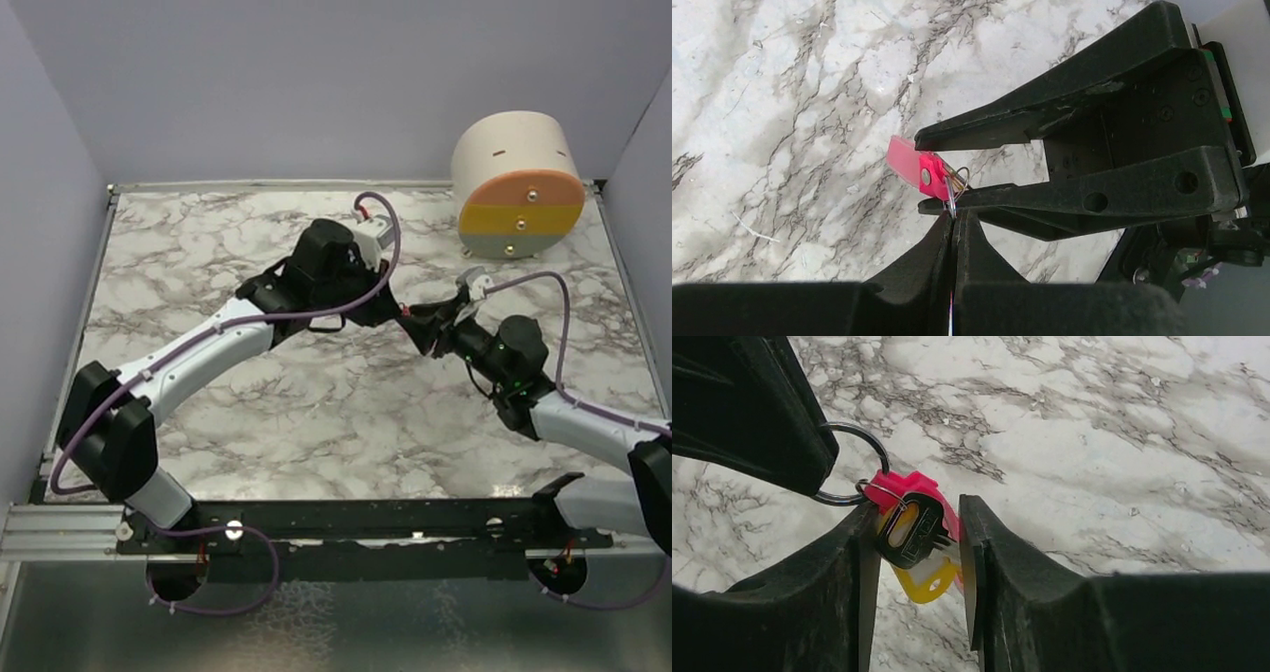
<question>How far should the hand move laterally to line up with the yellow-headed key near x=916, y=585? I need it in centimetres.</question>
<answer>0.2 cm to the left</answer>
<question>Find the depth of the yellow-headed key near x=916, y=585. I need it in centimetres.</question>
<answer>14.5 cm</answer>
